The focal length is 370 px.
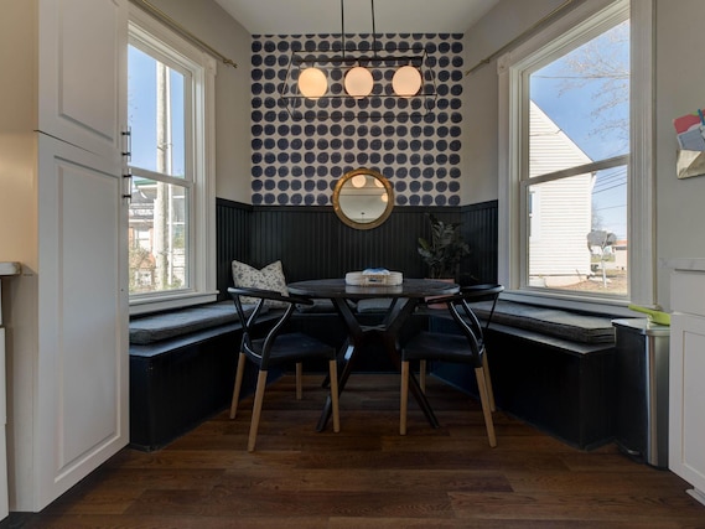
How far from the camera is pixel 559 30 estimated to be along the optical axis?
2.47m

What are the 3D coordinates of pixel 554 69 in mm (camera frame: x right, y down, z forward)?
(1461, -1406, 2656)

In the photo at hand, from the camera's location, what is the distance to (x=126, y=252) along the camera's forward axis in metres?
1.69

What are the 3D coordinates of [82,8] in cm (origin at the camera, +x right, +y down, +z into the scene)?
(-102, -97, 143)

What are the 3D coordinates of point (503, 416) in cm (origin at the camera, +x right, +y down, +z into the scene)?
(90, 90, 218)

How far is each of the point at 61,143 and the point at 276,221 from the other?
222cm

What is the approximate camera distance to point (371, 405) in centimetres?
236

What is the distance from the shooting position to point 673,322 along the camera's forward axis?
4.52 ft

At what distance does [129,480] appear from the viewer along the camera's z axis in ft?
5.25

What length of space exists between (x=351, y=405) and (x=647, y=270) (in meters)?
1.86

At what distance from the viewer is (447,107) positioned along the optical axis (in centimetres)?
340

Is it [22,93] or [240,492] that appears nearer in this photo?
[22,93]

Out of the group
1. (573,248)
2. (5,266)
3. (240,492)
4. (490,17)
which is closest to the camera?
(5,266)

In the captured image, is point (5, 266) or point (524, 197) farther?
point (524, 197)

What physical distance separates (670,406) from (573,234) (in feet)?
4.56

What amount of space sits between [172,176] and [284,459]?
2.07 m

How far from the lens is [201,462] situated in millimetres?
1722

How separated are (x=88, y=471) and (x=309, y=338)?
42.9 inches

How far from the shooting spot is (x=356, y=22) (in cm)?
327

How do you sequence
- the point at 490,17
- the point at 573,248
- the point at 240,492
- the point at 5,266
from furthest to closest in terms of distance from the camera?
the point at 490,17 > the point at 573,248 > the point at 240,492 > the point at 5,266

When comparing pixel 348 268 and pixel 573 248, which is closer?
pixel 573 248

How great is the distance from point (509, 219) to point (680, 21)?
1.47 m

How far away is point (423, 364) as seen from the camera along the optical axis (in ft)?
8.11
